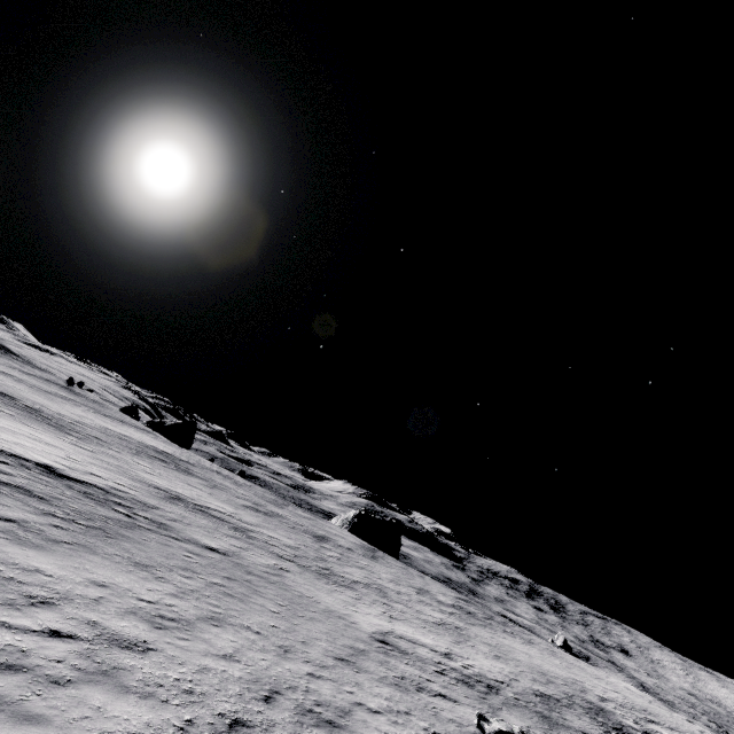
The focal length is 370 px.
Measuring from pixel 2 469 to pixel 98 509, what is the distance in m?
3.42

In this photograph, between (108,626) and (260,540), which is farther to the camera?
(260,540)

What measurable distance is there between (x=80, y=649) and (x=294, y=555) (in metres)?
19.4

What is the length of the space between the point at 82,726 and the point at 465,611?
38.2 meters

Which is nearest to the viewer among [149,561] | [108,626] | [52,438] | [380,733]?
[108,626]

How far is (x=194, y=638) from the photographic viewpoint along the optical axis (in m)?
8.07

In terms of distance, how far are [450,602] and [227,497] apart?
2460cm

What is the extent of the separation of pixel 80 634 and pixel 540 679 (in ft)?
85.1

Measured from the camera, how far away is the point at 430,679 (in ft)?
43.0

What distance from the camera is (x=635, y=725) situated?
2108 cm

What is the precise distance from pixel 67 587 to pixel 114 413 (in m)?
69.5

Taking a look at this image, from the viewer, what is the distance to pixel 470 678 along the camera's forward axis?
1569 centimetres

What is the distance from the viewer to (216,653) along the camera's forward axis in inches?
310

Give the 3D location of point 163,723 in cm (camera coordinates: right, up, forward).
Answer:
(-290, -507, 523)

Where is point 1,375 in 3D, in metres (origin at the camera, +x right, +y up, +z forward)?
(-42.74, -1.01, 42.94)

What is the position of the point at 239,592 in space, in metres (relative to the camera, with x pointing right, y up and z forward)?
(-4.33, -7.63, 12.43)

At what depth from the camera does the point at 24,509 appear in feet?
34.6

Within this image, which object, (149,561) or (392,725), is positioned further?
(149,561)

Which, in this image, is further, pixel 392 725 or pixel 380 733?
pixel 392 725

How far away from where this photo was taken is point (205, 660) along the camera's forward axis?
741 centimetres

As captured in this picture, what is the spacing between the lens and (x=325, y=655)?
1067 centimetres

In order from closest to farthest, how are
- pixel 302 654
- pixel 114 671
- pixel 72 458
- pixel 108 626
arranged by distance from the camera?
pixel 114 671 → pixel 108 626 → pixel 302 654 → pixel 72 458

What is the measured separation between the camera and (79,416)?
4106cm
